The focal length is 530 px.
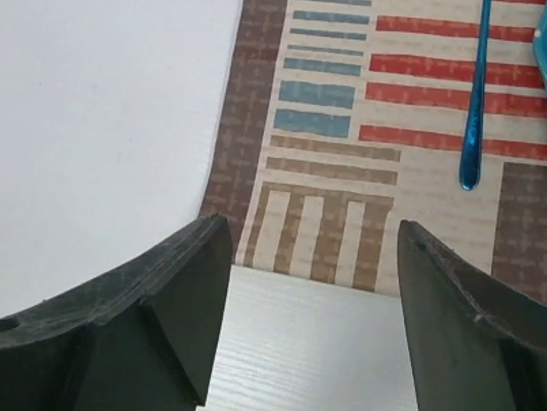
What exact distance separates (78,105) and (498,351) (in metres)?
0.336

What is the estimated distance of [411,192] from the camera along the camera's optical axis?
29.8cm

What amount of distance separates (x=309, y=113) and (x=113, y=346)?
0.249m

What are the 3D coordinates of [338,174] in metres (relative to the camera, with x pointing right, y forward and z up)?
(0.038, 0.309, 0.018)

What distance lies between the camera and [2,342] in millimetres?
67

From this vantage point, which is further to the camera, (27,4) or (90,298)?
(27,4)

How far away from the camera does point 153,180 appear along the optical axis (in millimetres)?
335

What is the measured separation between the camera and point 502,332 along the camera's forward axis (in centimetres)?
7.1

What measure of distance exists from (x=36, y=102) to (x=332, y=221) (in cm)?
21.1

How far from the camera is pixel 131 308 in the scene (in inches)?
3.52

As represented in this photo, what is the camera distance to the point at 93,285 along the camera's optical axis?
3.93 inches

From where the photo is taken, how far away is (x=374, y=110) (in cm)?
30.6

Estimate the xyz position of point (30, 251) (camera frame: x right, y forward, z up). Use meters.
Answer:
(-0.151, 0.349, -0.028)

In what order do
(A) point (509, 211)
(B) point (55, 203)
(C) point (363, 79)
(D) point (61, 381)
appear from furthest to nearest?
1. (B) point (55, 203)
2. (C) point (363, 79)
3. (A) point (509, 211)
4. (D) point (61, 381)

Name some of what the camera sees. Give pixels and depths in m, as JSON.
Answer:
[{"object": "shiny blue fork", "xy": [486, 15], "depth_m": 0.293}]

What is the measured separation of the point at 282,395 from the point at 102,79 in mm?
224

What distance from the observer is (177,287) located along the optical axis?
11.4 cm

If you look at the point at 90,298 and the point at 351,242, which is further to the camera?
the point at 351,242
